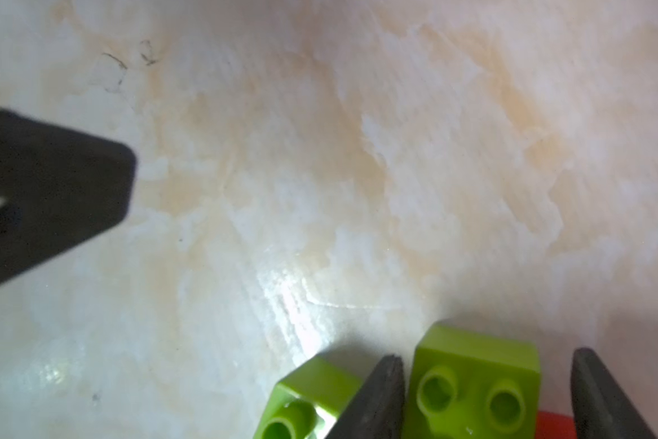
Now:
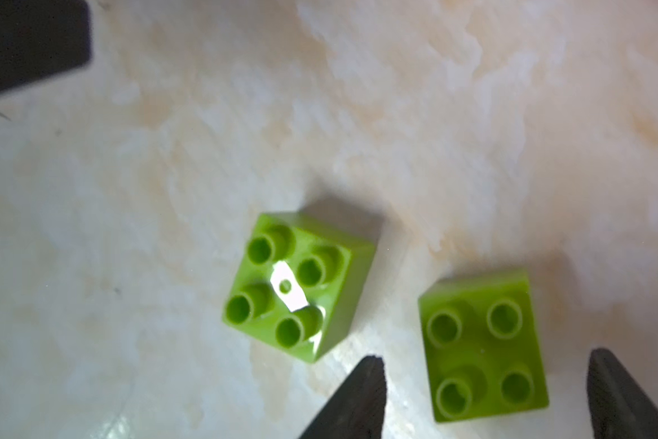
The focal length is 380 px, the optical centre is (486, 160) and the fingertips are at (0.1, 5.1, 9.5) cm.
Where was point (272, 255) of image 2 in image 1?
out of view
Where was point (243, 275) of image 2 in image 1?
out of view
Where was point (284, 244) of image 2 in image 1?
[304, 428]
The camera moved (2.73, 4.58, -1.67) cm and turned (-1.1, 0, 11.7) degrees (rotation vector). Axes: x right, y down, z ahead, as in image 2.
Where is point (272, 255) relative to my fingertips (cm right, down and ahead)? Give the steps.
Match in image 1: out of view, so can't triangulate
Depth by eye ~ 10.8 cm
Right of the camera ~ -6.1 cm
Down from the camera ~ 2.5 cm
From the fingertips = (right, down, depth) - fingertips = (-6.1, 2.5, 10.8) - (0.1, 5.1, 9.5) = (-6.2, -2.6, 1.3) cm
Between the fingers? no
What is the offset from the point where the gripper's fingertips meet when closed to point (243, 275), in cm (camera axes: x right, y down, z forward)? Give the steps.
Match in image 1: out of view, so can't triangulate
Depth by eye ~ 11.2 cm
Right of the camera ~ -7.1 cm
Down from the camera ~ 3.2 cm
From the fingertips = (right, down, depth) - fingertips = (-7.1, 3.2, 11.2) - (0.1, 5.1, 9.5) = (-7.2, -1.9, 1.7) cm
Between the fingers? no
